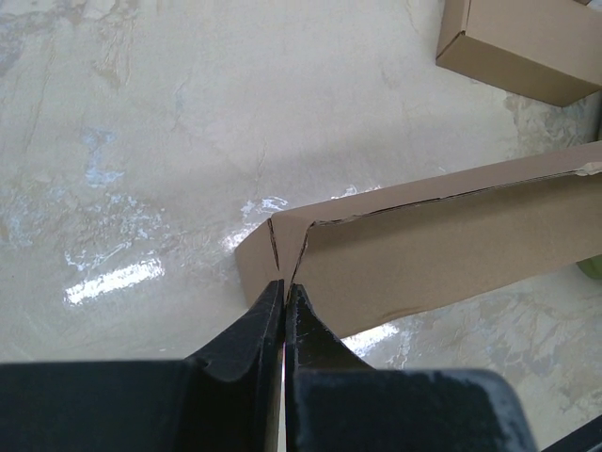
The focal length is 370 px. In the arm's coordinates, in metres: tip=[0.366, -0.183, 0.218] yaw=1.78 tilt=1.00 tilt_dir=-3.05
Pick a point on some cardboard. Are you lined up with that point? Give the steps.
Cardboard: pixel (533, 49)
Where the gripper would land, going straight down: (255, 286)
Offset right in the picture: about 0.285 m
Offset up in the picture: about 0.250 m
Picture right, in the arm's axes = (cos(yaw), sin(yaw)) = (cos(1.78), sin(1.78)) = (-0.208, 0.978)
Picture up, in the arm's axes = (-sin(yaw), cos(yaw)) = (-0.978, -0.208)
Move = offset right * picture right + offset up * picture up = 0.285 * (-0.208, 0.978) + 0.250 * (-0.978, -0.208) = (-0.304, 0.227) m
Target = tip + move = (0.366, -0.183) + (-0.304, 0.227) = (0.062, 0.044) m
Length of the move = sqrt((-0.304)^2 + 0.227^2) = 0.379 m
Lined up (within 0.02 m)? 0.379 >= 0.02, so no
